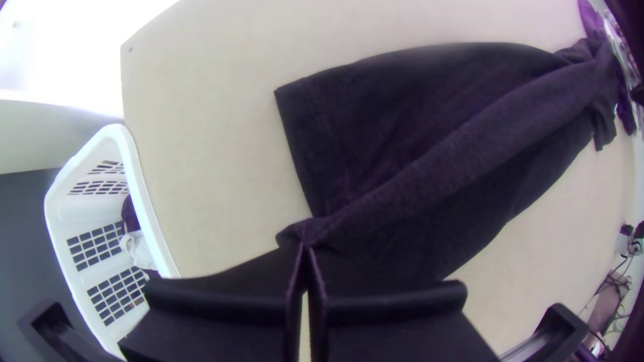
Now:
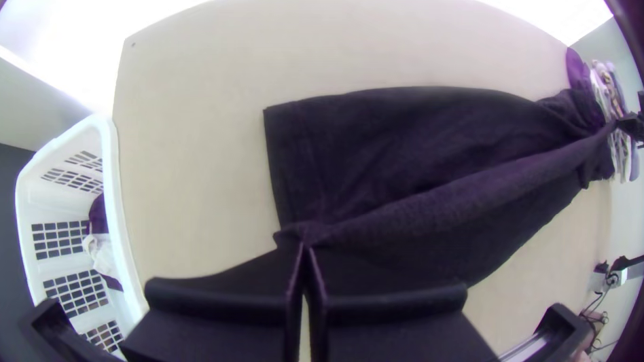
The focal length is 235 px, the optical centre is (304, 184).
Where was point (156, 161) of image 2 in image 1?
[177, 159]
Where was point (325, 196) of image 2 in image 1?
[349, 172]
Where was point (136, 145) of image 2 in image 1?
[155, 147]
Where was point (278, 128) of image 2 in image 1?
[292, 109]
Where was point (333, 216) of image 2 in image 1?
[359, 192]
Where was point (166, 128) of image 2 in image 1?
[181, 125]
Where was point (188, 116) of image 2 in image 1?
[200, 109]
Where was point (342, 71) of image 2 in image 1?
[350, 38]
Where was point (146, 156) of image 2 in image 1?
[166, 156]
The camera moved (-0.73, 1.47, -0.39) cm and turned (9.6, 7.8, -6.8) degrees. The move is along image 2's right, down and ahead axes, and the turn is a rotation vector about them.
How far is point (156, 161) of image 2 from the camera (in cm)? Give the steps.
Same point in image 1: (177, 159)
Lens distortion: too large to triangulate
Estimated depth ≈ 20.0 cm
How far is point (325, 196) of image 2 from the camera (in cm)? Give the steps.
Same point in image 1: (349, 172)
Lens distortion: small
Corrected for the turn = (349, 172) rotated by (-9.6, -7.8, 6.8) degrees = (315, 215)
Disparity in y = 215 − 196 = 19 px
Pixels from centre = 215 − 184 = 31 px
Depth = (focal length × move down − pixels from centre × move ahead) / disparity = (235 × 1.47 − 31 × (-0.39)) / 19 = (345.45 − (-12.09)) / 19 = 357.54 / 19 = 18.8 cm
